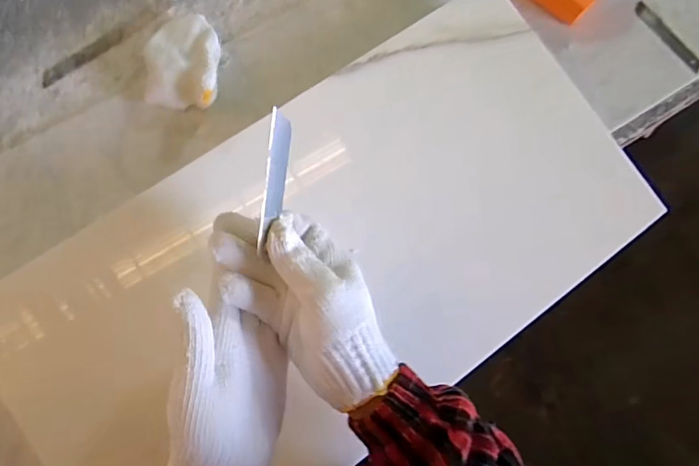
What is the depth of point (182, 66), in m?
0.463
